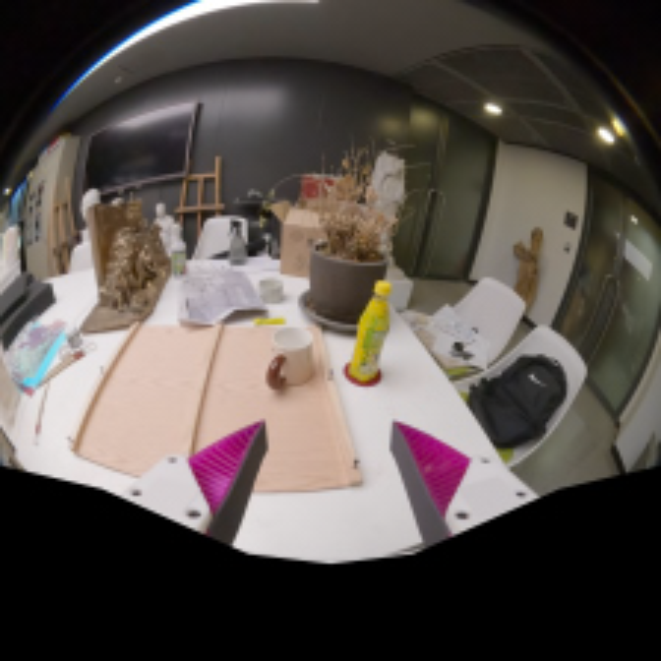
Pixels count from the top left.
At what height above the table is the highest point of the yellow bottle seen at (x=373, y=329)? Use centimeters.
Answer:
21.8 cm
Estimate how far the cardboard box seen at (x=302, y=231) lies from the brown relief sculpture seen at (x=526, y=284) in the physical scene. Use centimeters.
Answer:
310.6 cm
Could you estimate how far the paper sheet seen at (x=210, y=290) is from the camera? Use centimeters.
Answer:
84.1 cm
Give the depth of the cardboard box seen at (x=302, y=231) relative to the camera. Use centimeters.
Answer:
95.0 cm
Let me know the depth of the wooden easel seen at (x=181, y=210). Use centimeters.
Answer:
207.8 cm
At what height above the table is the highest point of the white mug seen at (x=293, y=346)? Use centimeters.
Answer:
9.6 cm
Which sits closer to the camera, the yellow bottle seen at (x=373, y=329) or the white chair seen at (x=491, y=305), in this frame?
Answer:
The yellow bottle
